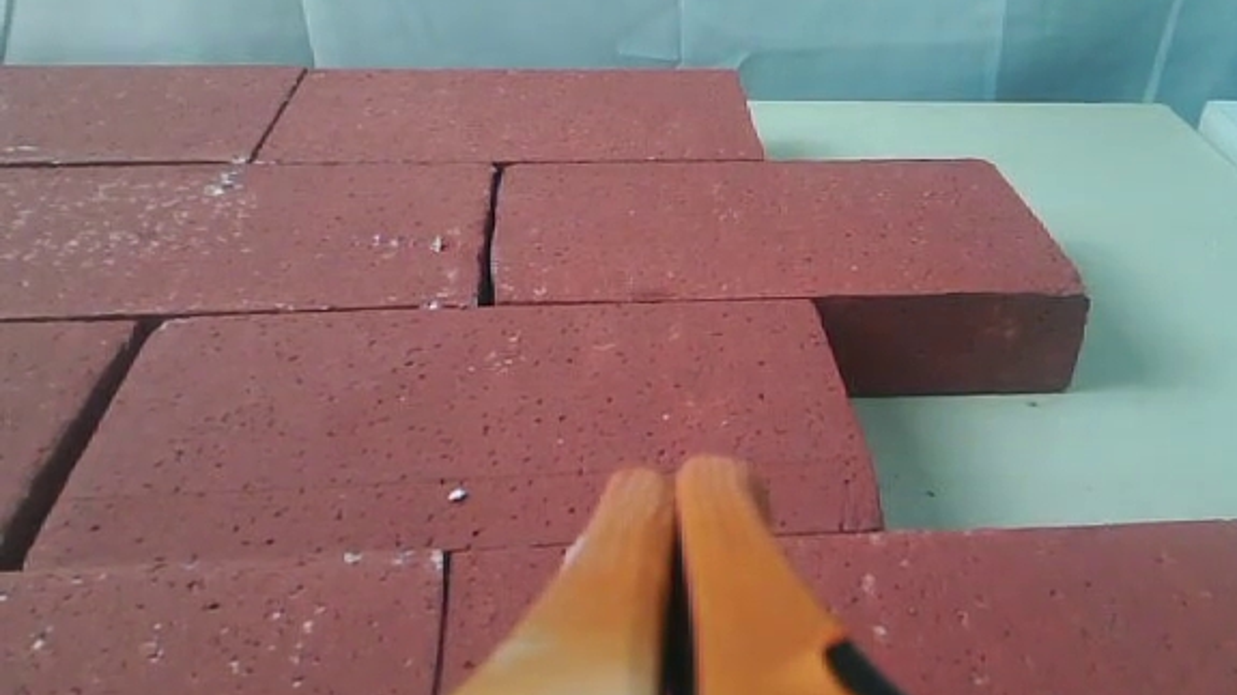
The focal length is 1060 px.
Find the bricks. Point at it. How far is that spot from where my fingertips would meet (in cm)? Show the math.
Where the fingertips would meet: pixel (681, 543), depth ≈ 12.0 cm
Bricks: pixel (476, 407), depth ≈ 34.4 cm
Forward = object depth - fingertip depth = 34.4 - 12.0 = 22.4 cm
Right of the fingertips ≈ -6.7 cm
Down from the fingertips ≈ 1.5 cm
Distance = √(forward² + right² + down²) = √(22.4² + (-6.7)² + 1.5²) = 23.4 cm
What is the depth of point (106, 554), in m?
0.29
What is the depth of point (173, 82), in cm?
55.5
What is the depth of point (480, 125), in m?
0.52
